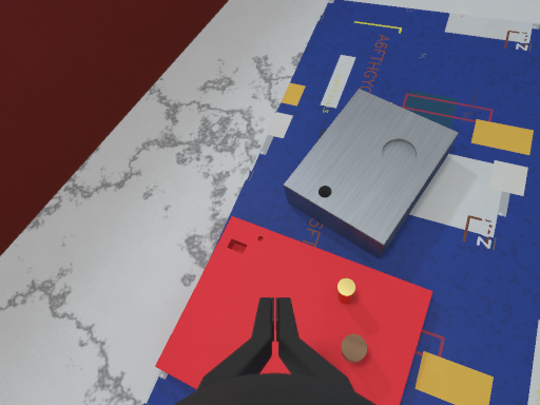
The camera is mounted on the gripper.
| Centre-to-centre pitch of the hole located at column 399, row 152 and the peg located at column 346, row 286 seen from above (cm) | 12.2 centimetres |
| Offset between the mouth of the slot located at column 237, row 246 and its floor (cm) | 1.1 centimetres |
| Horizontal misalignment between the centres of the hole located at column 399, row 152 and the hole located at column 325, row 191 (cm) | 7.0 centimetres |
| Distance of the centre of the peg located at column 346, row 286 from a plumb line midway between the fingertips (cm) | 4.7 centimetres |
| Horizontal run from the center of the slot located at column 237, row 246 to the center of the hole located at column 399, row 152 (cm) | 15.5 centimetres |
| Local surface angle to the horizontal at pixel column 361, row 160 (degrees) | 0° |
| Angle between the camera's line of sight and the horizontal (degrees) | 63° |
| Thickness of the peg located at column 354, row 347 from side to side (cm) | 1.7 centimetres |
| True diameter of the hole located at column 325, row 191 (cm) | 1.1 centimetres |
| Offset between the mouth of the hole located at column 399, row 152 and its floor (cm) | 0.3 centimetres |
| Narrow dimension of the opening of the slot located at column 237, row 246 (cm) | 0.9 centimetres |
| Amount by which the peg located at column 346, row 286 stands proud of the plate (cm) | 3.3 centimetres |
